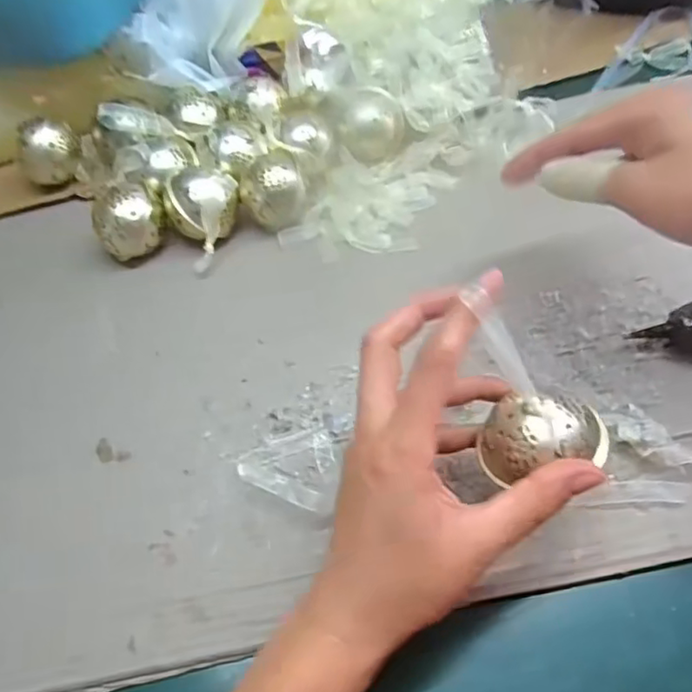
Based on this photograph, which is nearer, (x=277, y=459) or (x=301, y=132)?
(x=277, y=459)

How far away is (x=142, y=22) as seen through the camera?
522 mm

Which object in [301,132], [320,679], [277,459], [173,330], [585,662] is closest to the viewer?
[320,679]

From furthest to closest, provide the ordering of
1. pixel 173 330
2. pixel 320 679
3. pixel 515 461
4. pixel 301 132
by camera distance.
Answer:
pixel 301 132 → pixel 173 330 → pixel 515 461 → pixel 320 679

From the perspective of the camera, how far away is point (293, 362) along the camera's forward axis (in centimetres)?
42.3

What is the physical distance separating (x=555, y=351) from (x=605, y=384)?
0.124ft

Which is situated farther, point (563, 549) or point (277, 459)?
point (277, 459)

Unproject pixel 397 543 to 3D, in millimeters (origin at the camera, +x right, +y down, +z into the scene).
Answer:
(22, 82, 257)

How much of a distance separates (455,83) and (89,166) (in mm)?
328

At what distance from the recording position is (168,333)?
0.443m

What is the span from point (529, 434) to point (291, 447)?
154mm

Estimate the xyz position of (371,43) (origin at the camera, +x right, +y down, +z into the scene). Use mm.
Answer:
(21, -252, 514)

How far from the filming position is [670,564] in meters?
0.341

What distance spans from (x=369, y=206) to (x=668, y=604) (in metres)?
0.331

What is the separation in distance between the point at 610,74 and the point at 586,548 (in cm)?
45.2

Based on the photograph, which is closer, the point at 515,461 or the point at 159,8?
the point at 515,461

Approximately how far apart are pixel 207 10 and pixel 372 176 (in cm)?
19.5

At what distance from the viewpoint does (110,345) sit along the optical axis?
44.2 cm

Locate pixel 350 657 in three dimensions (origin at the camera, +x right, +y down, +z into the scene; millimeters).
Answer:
(2, 128, 254)

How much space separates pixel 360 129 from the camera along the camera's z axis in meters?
0.505

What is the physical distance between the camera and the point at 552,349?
0.413 meters

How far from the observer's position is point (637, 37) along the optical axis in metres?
0.590

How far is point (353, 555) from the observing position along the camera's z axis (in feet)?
0.860
